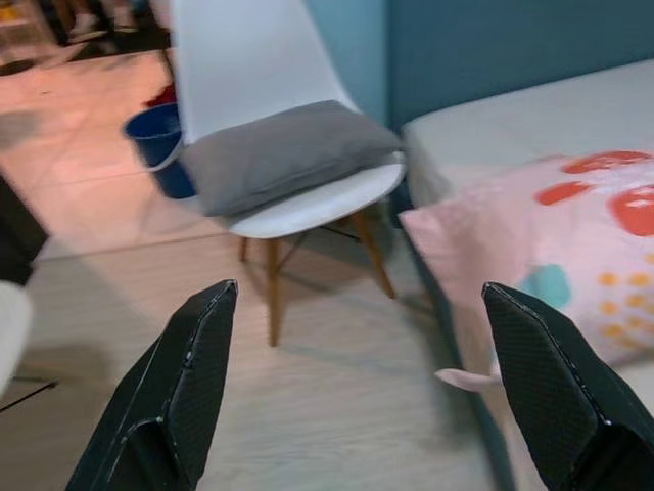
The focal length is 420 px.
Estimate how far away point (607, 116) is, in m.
0.912
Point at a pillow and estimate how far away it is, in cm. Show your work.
Pixel: (246, 166)
Opposite edges: (194, 183), (375, 123)
Size in the image = √((375 − 194)² + (183 − 123)²) = 191 px
Real size ≈ 38.5 cm
Depth = focal length × real size / size in the image = 420 × 38.5 / 191 = 84.7 cm
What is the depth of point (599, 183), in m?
0.491
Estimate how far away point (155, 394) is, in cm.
7.1
